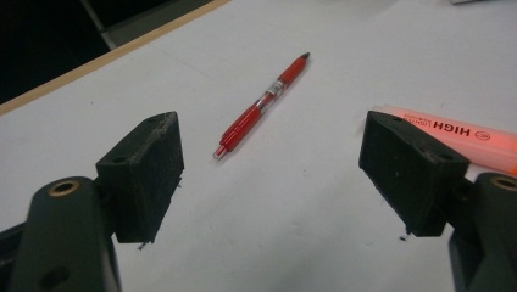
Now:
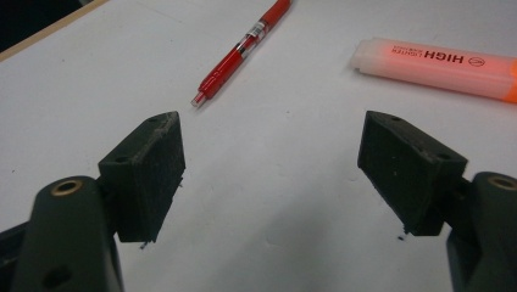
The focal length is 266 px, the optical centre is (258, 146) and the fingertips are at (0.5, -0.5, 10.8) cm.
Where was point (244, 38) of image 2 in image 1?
[263, 95]
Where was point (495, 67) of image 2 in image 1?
[500, 142]
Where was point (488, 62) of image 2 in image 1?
[493, 137]
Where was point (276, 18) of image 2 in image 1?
[293, 77]
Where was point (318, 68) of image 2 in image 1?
[333, 129]
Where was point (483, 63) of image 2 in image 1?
[489, 138]
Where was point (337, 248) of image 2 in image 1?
out of view
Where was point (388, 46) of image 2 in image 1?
[399, 114]
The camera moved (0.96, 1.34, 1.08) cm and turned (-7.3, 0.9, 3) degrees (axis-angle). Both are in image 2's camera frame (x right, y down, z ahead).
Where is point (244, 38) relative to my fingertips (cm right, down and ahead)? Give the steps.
In image 1: (263, 95)
Lens distortion: small
Corrected for the turn = (263, 95) rotated by (7.3, -0.9, -3) degrees = (255, 59)
Parallax in y = 59 - 38 = 21 px
Pixels from centre = 59 - 146 = -87 px
Depth = (focal length * move down - pixels from centre * move ahead) / parallax = (266 * 1.34 - (-87) * 1.08) / 21 = (356.44 - (-93.96)) / 21 = 450.4 / 21 = 21.4 cm
Right of the camera = (x - centre x) * depth / focal length = (244 - 258) * 21.4 / 266 = -1.1 cm
Down from the camera = (y - centre y) * depth / focal length = (38 - 146) * 21.4 / 266 = -8.7 cm
From the fingertips = (right, down, depth) - fingertips = (-1.1, -8.7, 21.4) - (0.5, -0.5, 10.8) = (-1.6, -8.2, 10.6) cm
Would the fingertips close on that exact spot? no
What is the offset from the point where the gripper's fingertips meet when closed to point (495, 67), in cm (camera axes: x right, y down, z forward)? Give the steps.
In image 1: (500, 142)
Lens distortion: small
Corrected for the turn = (500, 142) rotated by (7.3, -0.9, -3) degrees = (494, 96)
Parallax in y = 96 - 67 = 29 px
Pixels from centre = 96 - 146 = -50 px
Depth = (focal length * move down - pixels from centre * move ahead) / parallax = (266 * 1.34 - (-50) * 1.08) / 29 = (356.44 - (-54)) / 29 = 410.44 / 29 = 14.2 cm
Right of the camera ~ 12.8 cm
Down from the camera ~ -4.3 cm
From the fingertips = (right, down, depth) - fingertips = (12.8, -4.3, 14.2) - (0.5, -0.5, 10.8) = (12.3, -3.8, 3.4) cm
Would the fingertips close on that exact spot? no
